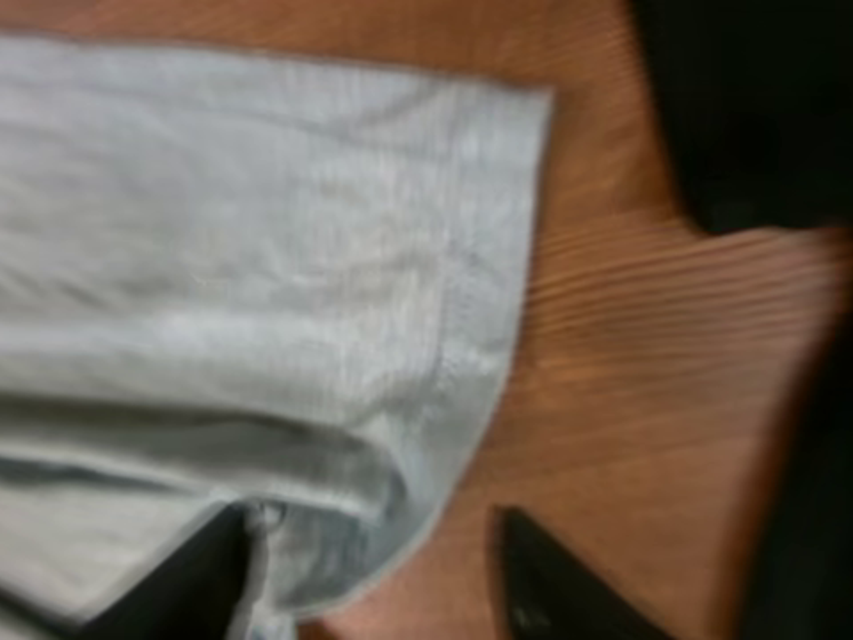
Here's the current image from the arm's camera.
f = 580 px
hand lateral shift for the black cloth at pixel <800, 82>: 9.9 cm right.
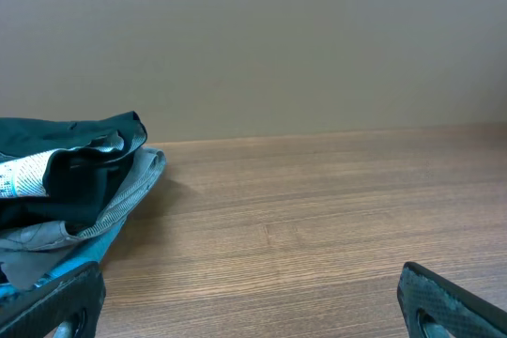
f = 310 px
hand lateral shift for the black cloth at pixel <85, 174>: 15.1 cm left.
